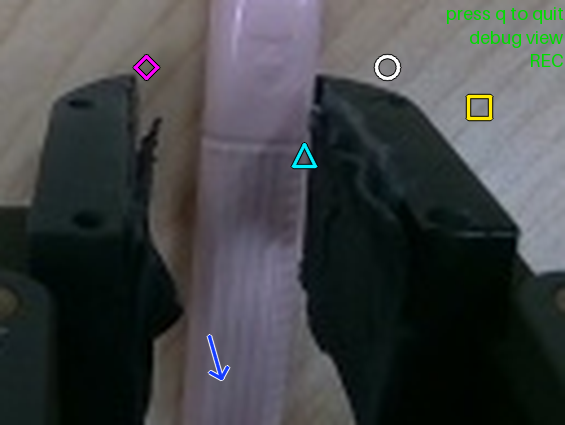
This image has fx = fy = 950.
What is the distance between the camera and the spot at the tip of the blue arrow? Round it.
10 centimetres

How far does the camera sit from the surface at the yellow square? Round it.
12 centimetres

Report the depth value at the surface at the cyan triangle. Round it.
10 centimetres

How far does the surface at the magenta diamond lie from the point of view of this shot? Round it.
11 centimetres

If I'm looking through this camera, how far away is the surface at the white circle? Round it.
12 centimetres

